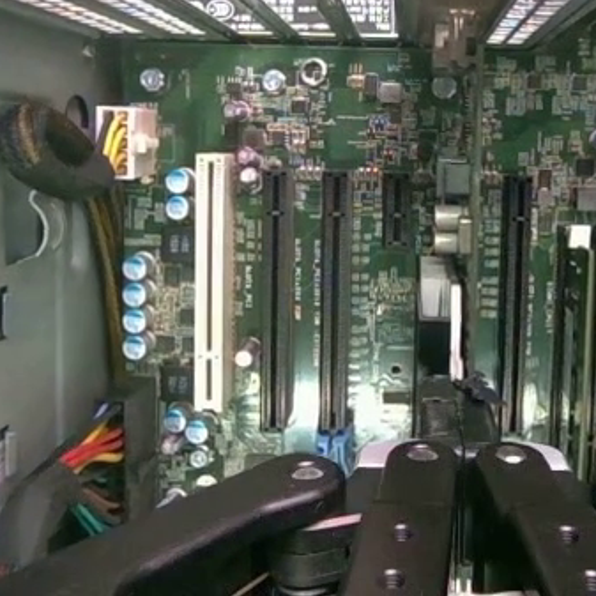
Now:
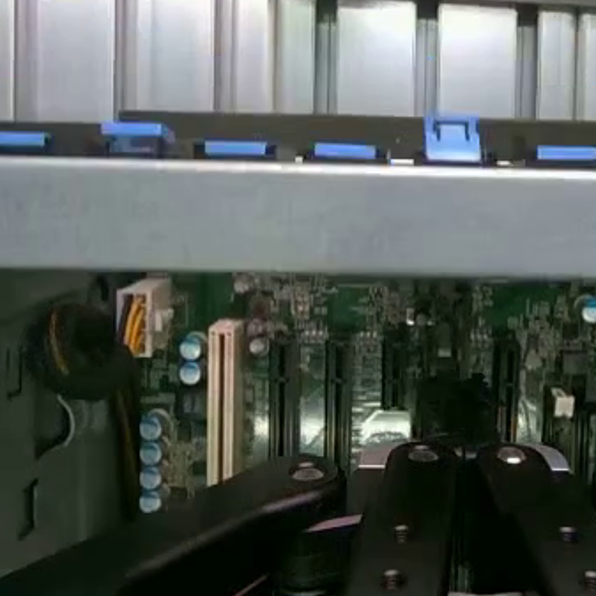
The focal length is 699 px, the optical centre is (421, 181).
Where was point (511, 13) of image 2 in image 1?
out of view
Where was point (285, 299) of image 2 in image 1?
[279, 132]
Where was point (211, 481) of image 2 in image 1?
[199, 331]
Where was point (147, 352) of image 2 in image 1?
[130, 174]
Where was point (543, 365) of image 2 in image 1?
[556, 203]
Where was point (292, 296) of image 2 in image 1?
[287, 128]
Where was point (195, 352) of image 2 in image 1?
[182, 185]
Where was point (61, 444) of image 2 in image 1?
[34, 254]
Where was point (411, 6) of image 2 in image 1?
out of view
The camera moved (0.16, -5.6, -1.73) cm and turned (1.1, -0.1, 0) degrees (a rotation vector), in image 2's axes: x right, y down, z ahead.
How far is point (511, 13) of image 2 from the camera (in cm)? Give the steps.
Same point in image 1: out of view, so can't triangulate
Estimated depth: about 27.6 cm
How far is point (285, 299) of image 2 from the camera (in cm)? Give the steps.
Same point in image 1: (279, 132)
Lens distortion: small
Without the rotation = (279, 132) rotated by (-1.1, 0.1, 0) degrees = (280, 145)
Disparity in y = 145 - 299 = -154 px
Pixels from centre = 145 - 181 = -36 px
Depth = (focal length * move down - pixels from centre * move ahead) / disparity = (699 * (-5.6) - (-36) * (-1.73)) / (-154) = (-3914.4 - 62.28) / (-154) = -3976.68 / (-154) = 25.8 cm
